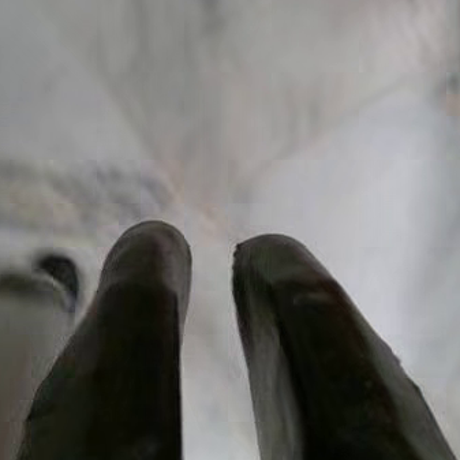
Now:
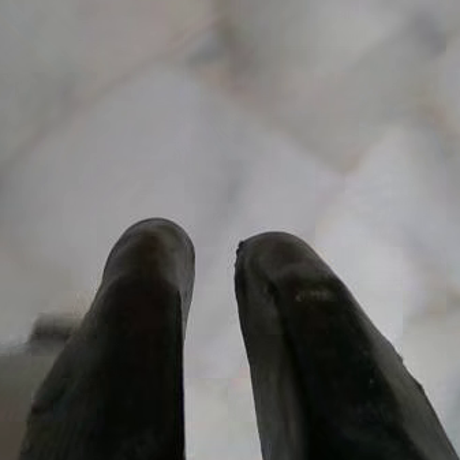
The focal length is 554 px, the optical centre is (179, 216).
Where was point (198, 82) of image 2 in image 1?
[438, 113]
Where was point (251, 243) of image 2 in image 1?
on the gripper
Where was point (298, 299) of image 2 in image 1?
on the gripper
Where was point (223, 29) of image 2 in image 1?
out of view
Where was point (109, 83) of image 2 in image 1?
[353, 106]
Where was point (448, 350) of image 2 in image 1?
out of view
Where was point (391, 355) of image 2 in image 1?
on the gripper
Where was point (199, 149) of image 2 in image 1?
[433, 180]
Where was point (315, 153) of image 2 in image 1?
out of view
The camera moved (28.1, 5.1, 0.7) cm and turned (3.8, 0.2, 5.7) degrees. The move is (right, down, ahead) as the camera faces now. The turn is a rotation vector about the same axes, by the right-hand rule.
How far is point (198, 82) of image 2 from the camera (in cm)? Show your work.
Same point in image 1: (438, 113)
Lens distortion: small
Corrected for the turn = (438, 113) rotated by (-3.8, -0.2, -5.7) degrees = (423, 126)
Shift in x = 423 - 198 = 225 px
Pixels from centre = 423 - 179 = 244 px
Depth = (focal length * move right - pixels from centre * move ahead) / shift = (554 * 28.1 - 244 * 0.7) / 225 = (15567.4 - 170.8) / 225 = 15396.6 / 225 = 68.4 cm
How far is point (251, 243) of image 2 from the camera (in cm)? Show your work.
Same point in image 1: it moves with the camera, so can't triangulate
Estimated depth ~ 9.9 cm
